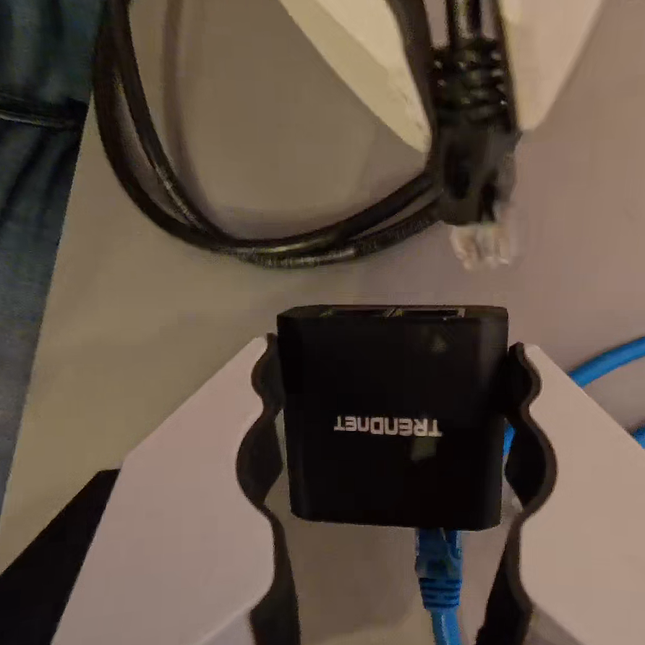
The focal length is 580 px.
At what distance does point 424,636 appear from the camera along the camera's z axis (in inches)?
6.94

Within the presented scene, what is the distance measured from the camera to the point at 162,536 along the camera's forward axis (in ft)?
0.261

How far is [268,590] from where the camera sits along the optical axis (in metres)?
0.070

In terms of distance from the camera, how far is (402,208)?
7.71 inches

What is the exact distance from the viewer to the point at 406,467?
0.429 feet

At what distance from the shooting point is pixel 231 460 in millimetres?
93
